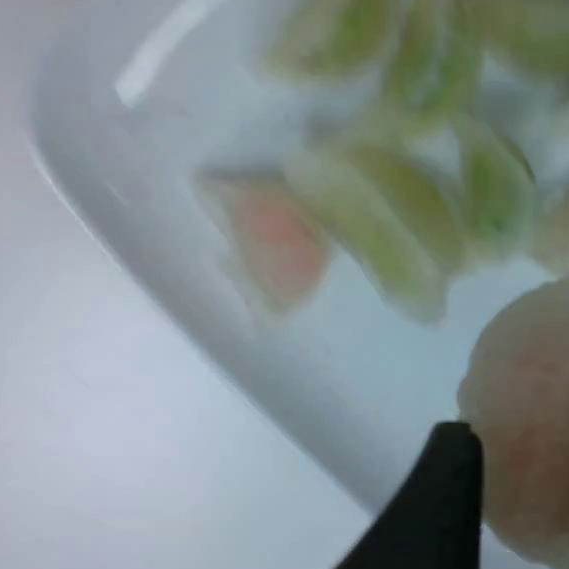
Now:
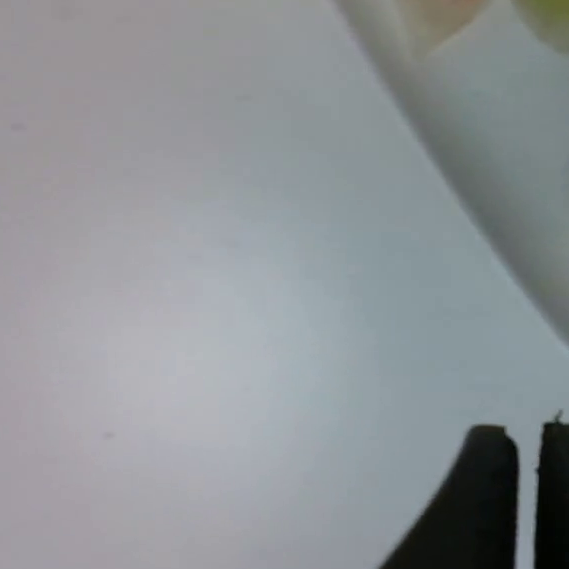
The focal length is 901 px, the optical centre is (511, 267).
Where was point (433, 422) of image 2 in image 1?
out of view
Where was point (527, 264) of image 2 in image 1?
hidden
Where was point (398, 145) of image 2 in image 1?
[262, 413]
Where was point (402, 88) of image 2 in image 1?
[256, 364]
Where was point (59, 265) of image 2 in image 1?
out of view
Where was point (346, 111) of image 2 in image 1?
[203, 390]
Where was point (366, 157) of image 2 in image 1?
[231, 429]
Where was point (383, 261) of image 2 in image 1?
[265, 521]
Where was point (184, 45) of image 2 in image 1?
[22, 357]
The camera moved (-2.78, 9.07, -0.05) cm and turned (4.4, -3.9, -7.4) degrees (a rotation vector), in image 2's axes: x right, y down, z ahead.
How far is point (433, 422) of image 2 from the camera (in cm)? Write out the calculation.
In image 1: out of view, so can't triangulate
Depth ≈ 28.5 cm
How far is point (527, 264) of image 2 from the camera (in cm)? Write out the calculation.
In image 1: hidden, so can't triangulate
Depth ≈ 27.0 cm
